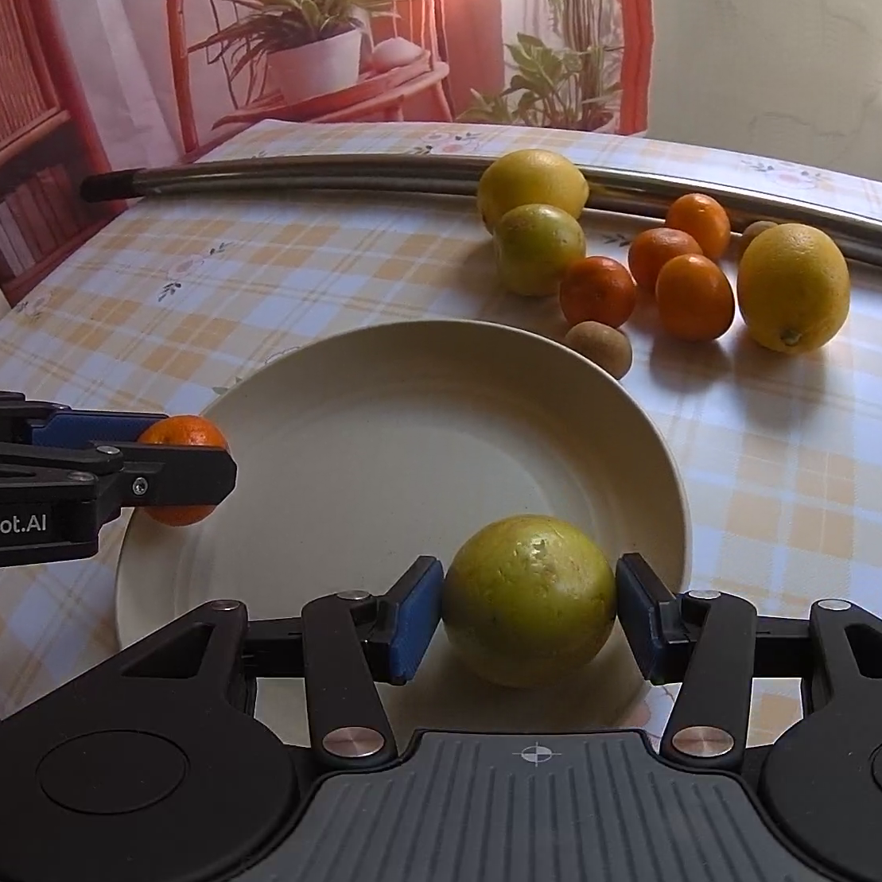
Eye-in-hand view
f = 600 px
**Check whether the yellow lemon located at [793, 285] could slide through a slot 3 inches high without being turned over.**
yep

